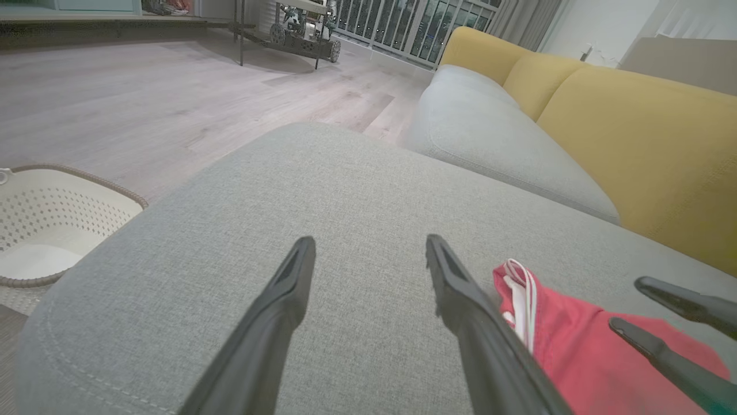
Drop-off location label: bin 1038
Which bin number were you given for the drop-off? Bin 1038
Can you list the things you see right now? I see a sofa, a red cloth, a basket, gripper fingers, a railing and a wheeled machine on the floor.
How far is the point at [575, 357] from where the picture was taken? 19.7 cm
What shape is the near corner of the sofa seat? The near corner of the seat is rounded.
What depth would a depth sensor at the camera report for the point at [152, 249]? 21.7 cm
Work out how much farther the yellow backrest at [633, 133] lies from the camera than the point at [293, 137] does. 38.0 cm
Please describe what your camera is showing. My camera looks across a sofa in a room with a pale wood floor, with gripper fingers in front and a piece of red fabric lying on the seat.
